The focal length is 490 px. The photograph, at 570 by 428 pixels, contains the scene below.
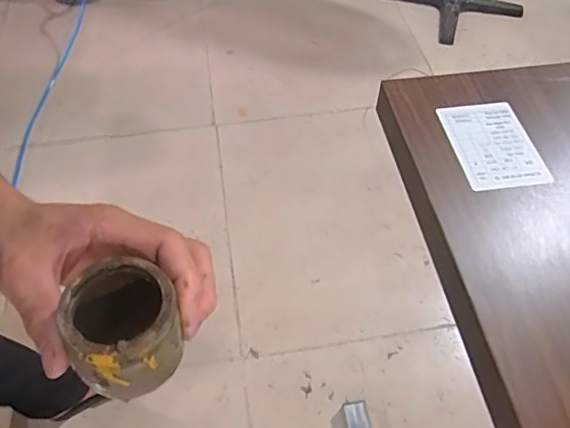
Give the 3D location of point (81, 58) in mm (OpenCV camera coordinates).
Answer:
(-842, -645, 2029)

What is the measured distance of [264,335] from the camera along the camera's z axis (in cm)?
124.0

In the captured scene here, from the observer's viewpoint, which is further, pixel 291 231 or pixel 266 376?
pixel 291 231

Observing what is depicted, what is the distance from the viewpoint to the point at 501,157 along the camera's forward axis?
451 mm

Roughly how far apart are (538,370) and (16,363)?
37.84 inches

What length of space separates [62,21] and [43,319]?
2106 mm

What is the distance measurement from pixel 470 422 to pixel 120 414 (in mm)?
792

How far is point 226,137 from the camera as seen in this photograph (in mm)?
1701

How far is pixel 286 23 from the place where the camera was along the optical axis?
199.5 cm

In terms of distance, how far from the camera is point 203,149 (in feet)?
5.310

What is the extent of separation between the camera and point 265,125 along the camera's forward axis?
170.2 cm

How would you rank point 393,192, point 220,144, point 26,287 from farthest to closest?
1. point 220,144
2. point 393,192
3. point 26,287

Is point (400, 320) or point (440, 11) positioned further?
point (440, 11)

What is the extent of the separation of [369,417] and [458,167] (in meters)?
0.829

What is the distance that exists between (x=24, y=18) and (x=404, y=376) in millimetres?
2024

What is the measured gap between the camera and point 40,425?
1.134m

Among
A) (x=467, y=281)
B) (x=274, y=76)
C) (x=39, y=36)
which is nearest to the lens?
(x=467, y=281)

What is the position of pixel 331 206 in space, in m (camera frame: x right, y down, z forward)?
(0.140, -0.023, 1.478)

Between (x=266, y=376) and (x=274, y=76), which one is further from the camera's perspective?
(x=274, y=76)

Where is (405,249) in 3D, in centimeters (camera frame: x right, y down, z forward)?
(34.0, 9.9, 137.8)

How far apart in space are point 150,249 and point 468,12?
2.163 metres

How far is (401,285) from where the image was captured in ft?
4.324

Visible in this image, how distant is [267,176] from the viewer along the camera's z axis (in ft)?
5.157
